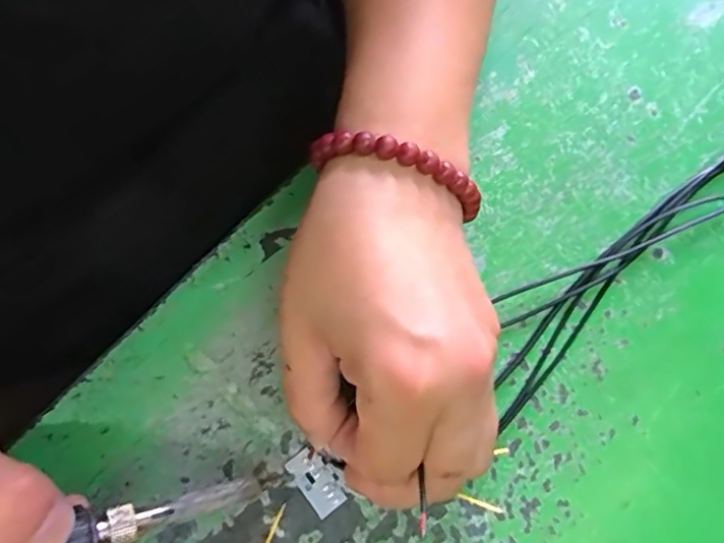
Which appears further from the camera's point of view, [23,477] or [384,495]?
[384,495]

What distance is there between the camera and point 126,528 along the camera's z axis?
0.20 metres

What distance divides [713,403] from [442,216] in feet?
0.45

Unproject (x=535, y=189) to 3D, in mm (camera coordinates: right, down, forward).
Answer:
(77, -37, 269)

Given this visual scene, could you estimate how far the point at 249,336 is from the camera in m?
0.26

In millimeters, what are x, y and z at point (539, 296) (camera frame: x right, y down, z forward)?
(74, 10, 256)

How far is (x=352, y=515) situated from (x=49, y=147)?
0.22 metres

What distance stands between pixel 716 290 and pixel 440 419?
143 mm

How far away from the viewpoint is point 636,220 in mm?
263

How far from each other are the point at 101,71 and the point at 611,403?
0.27 m

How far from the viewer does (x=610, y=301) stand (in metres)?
0.25

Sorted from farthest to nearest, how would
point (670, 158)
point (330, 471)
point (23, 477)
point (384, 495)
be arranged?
point (670, 158), point (330, 471), point (384, 495), point (23, 477)

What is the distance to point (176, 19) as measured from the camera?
0.28 m

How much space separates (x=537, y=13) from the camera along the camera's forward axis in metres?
0.30

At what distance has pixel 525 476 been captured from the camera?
0.785 ft

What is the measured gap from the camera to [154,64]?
0.29m

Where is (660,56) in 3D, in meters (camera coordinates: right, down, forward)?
(0.141, -0.102, 0.284)

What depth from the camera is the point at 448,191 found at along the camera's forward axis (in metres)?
0.22

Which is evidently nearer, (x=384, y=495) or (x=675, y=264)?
(x=384, y=495)

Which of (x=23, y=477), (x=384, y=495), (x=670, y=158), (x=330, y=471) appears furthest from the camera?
(x=670, y=158)

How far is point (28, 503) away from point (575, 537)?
184 mm

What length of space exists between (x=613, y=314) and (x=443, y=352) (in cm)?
10.5
